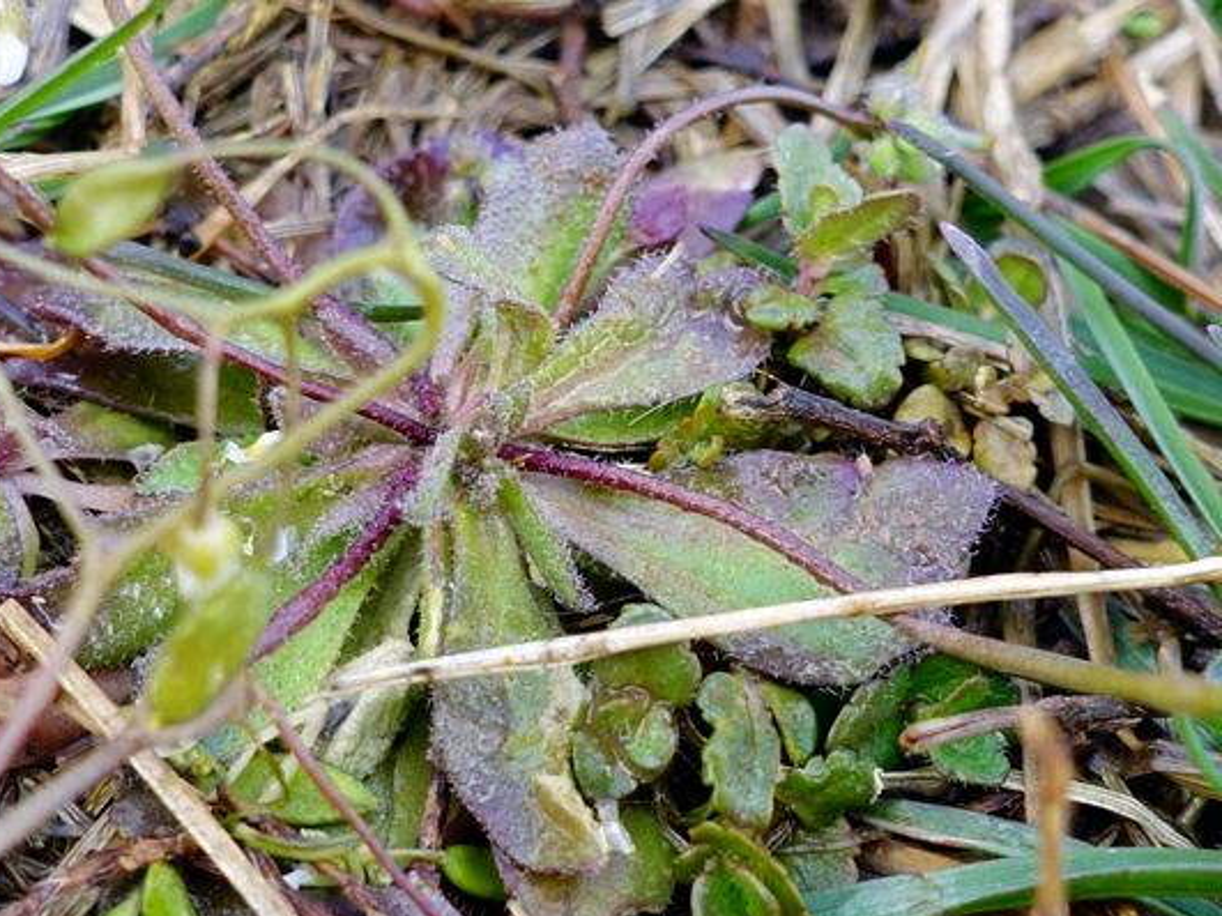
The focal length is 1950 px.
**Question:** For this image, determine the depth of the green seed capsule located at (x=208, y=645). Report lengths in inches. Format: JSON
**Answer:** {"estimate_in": 2.1}

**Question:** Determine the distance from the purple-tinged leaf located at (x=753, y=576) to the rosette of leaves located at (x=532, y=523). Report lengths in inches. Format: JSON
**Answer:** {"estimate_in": 0.3}

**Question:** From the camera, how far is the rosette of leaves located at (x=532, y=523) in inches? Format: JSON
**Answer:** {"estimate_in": 2.8}

